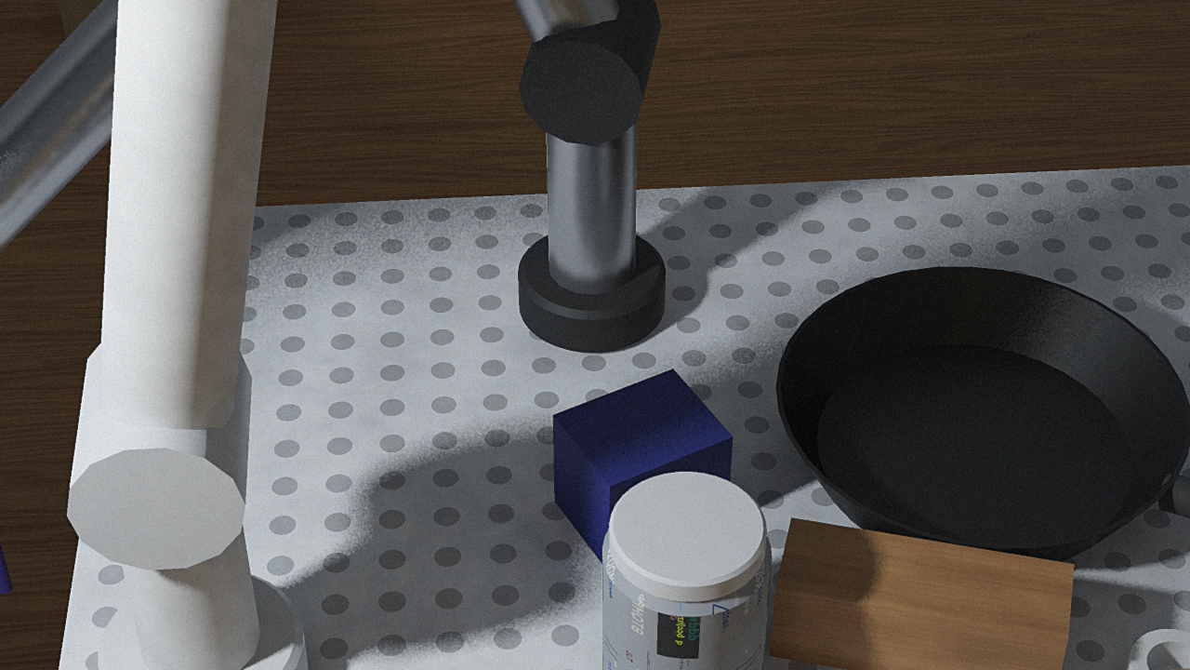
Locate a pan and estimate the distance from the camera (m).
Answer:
(985,411), 1.270 m

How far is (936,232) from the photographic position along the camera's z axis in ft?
4.62

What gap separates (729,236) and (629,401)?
25.5cm

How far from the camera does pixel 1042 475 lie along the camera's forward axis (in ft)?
4.03

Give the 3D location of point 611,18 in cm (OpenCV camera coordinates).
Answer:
(0.9, -18.0, 119.0)

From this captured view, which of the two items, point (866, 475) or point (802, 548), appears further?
point (866, 475)

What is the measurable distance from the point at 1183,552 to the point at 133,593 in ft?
1.91

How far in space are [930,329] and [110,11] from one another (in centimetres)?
53.5

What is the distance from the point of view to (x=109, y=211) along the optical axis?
901 millimetres

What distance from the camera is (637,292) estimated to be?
1.31 metres

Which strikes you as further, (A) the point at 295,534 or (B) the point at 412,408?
(B) the point at 412,408

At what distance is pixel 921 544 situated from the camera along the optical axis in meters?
1.12

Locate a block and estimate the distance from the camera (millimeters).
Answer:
[916, 603], 1088 millimeters

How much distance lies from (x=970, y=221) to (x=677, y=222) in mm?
198

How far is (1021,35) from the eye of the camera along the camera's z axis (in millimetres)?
2973

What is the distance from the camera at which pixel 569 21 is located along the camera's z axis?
1177mm

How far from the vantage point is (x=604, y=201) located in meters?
1.26

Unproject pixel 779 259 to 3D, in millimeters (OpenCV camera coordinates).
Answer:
(122, -50, 1386)

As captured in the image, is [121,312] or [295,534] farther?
[295,534]
